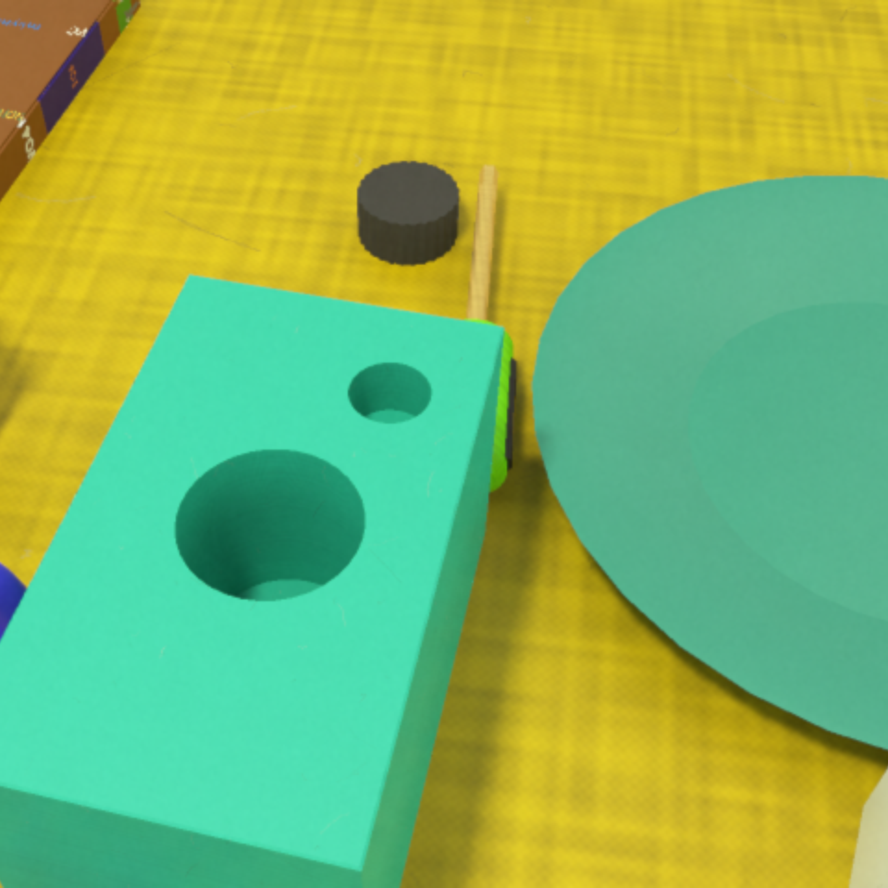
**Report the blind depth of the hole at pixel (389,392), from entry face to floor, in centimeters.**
1.5

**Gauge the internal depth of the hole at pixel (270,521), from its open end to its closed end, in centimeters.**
4.6

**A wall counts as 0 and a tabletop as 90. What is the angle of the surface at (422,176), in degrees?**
90

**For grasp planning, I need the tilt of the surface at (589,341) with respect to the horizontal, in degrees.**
17

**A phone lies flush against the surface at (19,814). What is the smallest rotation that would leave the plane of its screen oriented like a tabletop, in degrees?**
90

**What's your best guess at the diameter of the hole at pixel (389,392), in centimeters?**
1.7

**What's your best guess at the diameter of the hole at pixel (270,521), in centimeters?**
3.6

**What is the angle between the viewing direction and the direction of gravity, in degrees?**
41

